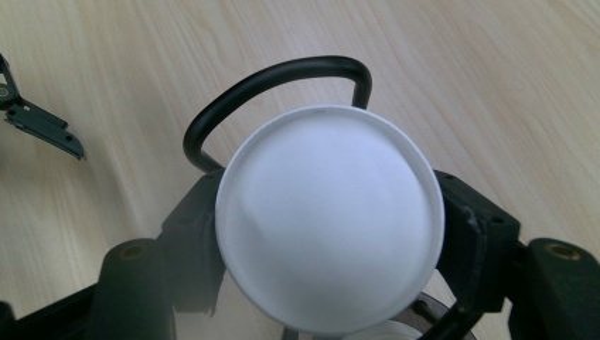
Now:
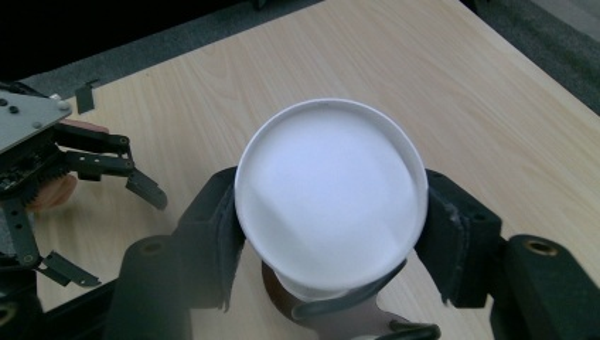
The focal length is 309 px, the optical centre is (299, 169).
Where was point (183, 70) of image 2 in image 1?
out of view
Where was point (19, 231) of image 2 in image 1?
moved
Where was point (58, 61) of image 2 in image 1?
out of view
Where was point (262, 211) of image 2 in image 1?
moved
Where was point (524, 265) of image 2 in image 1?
on the gripper
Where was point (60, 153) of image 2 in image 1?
moved
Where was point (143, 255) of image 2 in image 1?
on the gripper
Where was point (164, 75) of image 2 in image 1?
out of view
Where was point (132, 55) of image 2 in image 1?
out of view
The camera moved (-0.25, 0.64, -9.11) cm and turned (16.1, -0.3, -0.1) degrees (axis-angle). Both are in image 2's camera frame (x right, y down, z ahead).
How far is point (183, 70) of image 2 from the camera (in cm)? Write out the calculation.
In image 1: out of view, so can't triangulate
Depth by eye ≈ 41.1 cm
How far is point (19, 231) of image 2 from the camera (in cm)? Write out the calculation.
In image 1: it moved, so can't triangulate
Depth by eye ≈ 20.6 cm
